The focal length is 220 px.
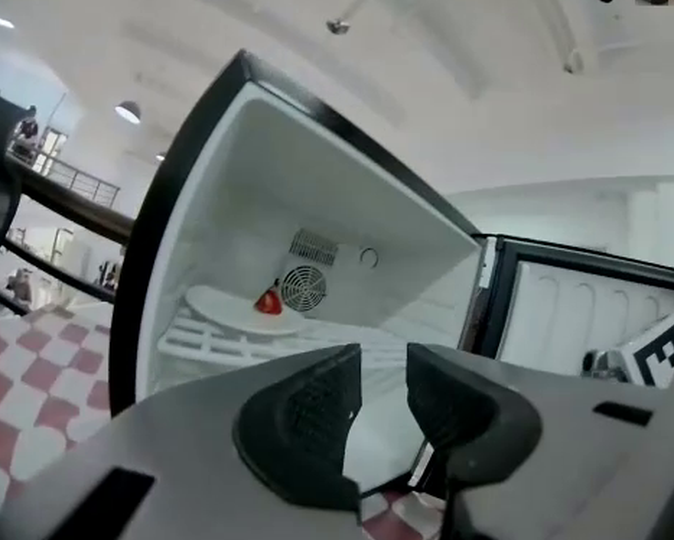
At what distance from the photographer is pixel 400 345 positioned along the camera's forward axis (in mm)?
355

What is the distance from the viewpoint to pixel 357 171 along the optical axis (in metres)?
0.19

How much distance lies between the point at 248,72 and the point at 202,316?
218 millimetres

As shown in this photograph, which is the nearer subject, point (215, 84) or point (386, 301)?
point (215, 84)

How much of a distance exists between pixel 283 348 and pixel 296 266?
183mm

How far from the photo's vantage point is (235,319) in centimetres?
23.5

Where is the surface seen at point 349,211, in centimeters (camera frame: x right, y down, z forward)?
(1.7, -8.4, 30.8)

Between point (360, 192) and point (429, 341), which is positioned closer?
point (360, 192)

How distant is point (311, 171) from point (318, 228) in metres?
0.18

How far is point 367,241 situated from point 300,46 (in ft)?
10.75

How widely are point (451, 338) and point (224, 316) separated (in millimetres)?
315

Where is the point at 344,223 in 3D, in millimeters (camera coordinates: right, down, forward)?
(11, -80, 370)

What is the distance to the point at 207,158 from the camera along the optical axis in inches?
5.04

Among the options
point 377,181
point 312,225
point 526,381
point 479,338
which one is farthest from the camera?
point 312,225

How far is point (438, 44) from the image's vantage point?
1.41 meters

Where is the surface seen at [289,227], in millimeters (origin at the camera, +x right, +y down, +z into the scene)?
(-82, -70, 368)

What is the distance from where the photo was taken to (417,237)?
1.075 ft

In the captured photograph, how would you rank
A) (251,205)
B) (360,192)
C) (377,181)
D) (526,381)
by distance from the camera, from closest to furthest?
(526,381) → (377,181) → (360,192) → (251,205)

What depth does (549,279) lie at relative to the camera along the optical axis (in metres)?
0.23

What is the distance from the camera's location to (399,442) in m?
0.34

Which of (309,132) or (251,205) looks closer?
(309,132)

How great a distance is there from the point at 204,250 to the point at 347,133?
0.24 meters

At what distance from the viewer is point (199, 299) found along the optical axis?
244 millimetres
